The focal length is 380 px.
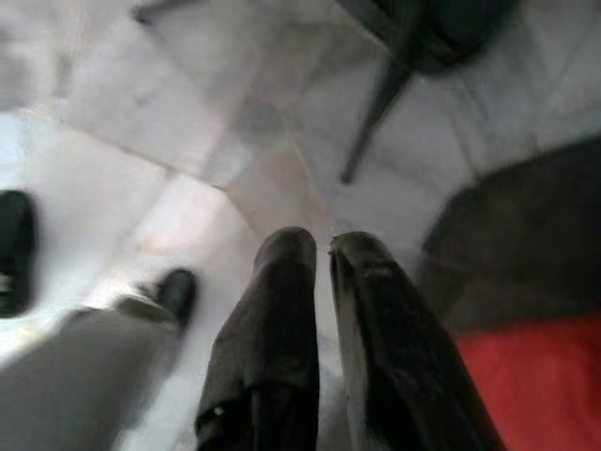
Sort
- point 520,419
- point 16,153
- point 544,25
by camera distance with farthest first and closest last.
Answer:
point 544,25 → point 16,153 → point 520,419

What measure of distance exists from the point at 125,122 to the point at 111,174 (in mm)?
89

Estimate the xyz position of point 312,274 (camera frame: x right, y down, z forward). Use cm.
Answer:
(0.3, 1.2, 8.0)

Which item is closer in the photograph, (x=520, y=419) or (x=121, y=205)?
(x=520, y=419)

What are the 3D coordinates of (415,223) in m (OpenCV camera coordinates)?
(0.218, 0.006, 0.712)

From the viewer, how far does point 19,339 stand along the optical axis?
23.49 inches

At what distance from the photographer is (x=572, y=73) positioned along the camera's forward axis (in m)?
0.827

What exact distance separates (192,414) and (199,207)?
0.356 meters

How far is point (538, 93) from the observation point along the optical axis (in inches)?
31.78

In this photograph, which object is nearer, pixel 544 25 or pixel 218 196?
pixel 218 196

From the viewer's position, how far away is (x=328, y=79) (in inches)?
26.47

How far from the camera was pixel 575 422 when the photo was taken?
0.715 ft

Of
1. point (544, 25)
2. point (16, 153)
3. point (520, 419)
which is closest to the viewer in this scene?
point (520, 419)

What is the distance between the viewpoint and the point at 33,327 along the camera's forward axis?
60.0 cm

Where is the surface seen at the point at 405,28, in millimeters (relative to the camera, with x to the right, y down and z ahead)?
(76, -138, 271)

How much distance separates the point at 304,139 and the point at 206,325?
36.8 centimetres

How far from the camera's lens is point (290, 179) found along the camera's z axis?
26.38 inches

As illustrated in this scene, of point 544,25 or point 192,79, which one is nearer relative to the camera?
point 192,79

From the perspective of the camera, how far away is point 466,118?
2.437 feet

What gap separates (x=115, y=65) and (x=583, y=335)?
70.2 cm

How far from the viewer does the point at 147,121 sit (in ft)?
2.072

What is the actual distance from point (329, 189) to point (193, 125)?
25.9 cm

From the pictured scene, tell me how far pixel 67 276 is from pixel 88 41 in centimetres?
38.4
